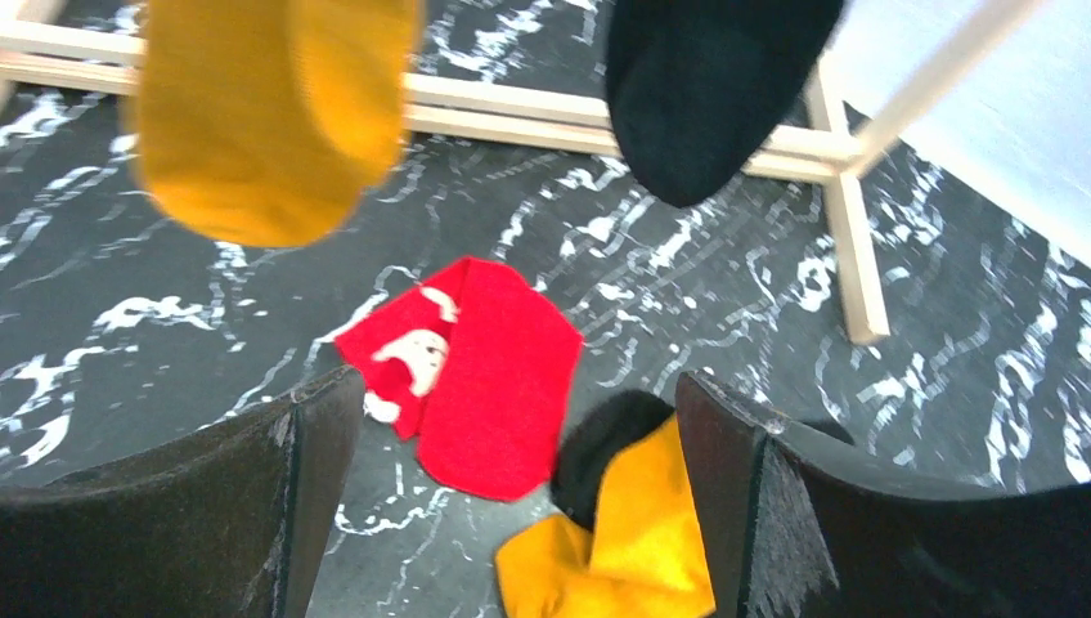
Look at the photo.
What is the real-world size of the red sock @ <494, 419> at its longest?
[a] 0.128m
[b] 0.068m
[a] 0.128m
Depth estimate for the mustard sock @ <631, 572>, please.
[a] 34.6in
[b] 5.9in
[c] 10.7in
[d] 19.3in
[c] 10.7in
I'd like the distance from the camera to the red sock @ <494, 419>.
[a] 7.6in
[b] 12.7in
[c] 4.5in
[b] 12.7in
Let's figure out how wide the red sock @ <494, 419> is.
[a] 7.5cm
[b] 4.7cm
[a] 7.5cm
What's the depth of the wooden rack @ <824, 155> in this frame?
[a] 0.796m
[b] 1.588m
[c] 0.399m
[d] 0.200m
[c] 0.399m
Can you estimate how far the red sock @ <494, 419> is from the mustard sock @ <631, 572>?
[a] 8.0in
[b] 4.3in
[b] 4.3in
